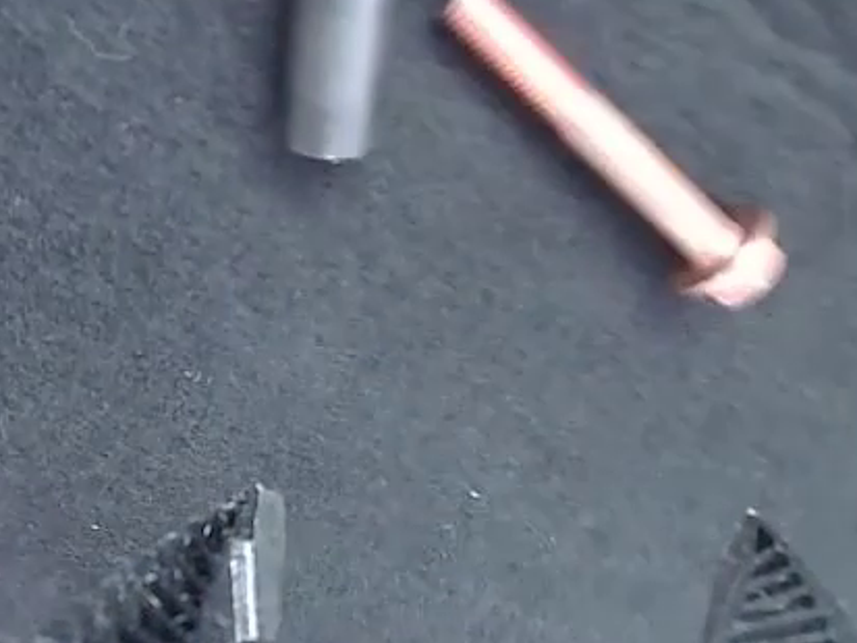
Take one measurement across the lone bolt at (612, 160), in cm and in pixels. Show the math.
Physical size ≈ 7.8 cm
Endpoints: (445, 21), (769, 290)
Apparent size = √((769 - 445)² + (290 - 21)²) = 421 px
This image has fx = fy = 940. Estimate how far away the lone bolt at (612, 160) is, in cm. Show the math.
Distance from the camera = focal length · physical size / apparent size = 940 · 7.8 / 421 = 17.4 cm
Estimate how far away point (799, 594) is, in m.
0.099
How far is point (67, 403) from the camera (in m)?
0.212
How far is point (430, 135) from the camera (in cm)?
17.9
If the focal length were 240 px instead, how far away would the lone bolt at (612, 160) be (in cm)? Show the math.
Distance from the camera = focal length · physical size / apparent size = 240 · 7.8 / 421 = 4.4 cm
